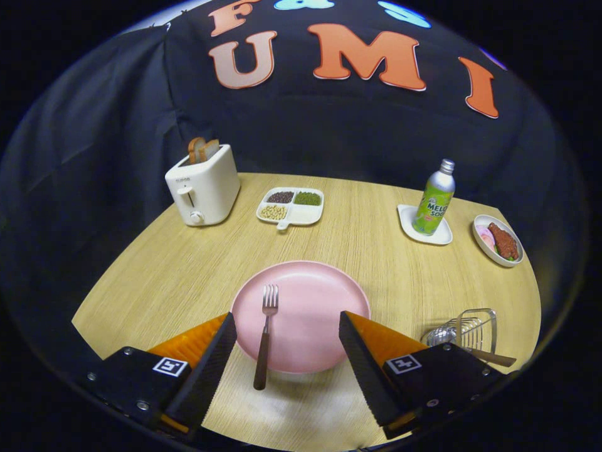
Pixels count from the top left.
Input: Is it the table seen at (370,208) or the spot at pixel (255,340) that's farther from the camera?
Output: the table seen at (370,208)
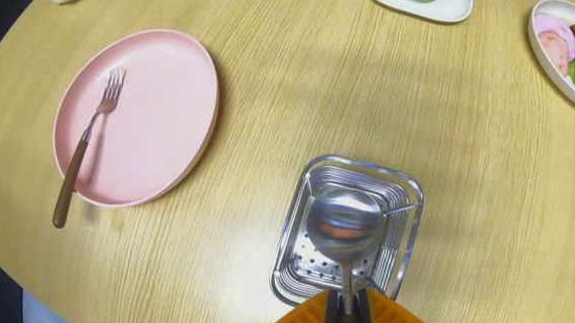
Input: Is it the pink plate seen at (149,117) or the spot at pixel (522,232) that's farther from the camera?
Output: the pink plate seen at (149,117)
